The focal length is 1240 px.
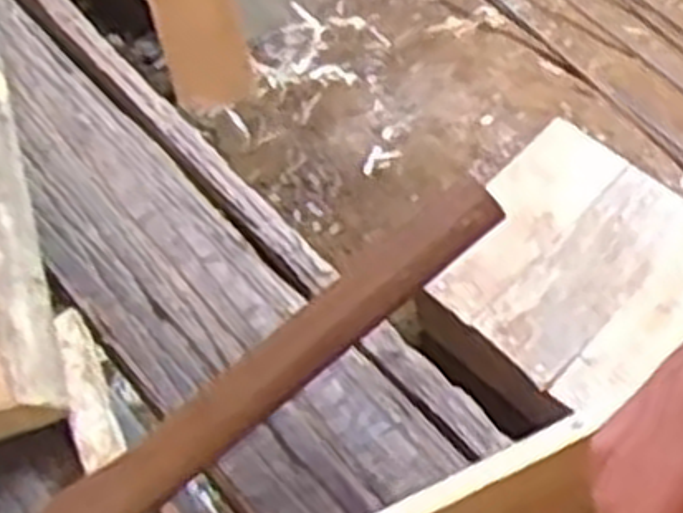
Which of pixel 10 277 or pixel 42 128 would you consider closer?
pixel 10 277

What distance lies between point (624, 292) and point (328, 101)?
50.2cm

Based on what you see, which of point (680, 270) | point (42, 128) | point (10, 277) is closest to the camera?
point (10, 277)

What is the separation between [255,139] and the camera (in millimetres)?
1464

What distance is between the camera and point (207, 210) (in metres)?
0.631

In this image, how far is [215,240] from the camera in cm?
61.2

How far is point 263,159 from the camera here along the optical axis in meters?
1.412

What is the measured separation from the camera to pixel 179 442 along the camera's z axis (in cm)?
48.0

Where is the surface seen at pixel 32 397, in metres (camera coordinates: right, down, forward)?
(-0.127, 0.058, 0.523)

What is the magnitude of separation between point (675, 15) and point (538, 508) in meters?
1.246

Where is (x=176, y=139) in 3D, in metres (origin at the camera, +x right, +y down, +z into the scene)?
(-0.087, -0.062, 0.669)

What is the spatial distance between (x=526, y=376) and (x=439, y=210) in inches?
23.34

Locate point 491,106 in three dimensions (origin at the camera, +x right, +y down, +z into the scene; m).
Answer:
(0.165, -0.164, 1.353)

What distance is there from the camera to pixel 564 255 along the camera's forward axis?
1.136 meters

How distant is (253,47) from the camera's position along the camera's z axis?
5.051 ft

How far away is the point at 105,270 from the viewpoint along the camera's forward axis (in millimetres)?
608

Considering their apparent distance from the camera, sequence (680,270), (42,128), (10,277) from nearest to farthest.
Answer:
(10,277), (42,128), (680,270)

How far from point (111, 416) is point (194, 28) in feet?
3.278

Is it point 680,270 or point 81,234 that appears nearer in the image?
point 81,234

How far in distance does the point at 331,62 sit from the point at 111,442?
1.051m

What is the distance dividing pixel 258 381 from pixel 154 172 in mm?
211

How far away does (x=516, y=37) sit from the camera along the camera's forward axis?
155.6 cm
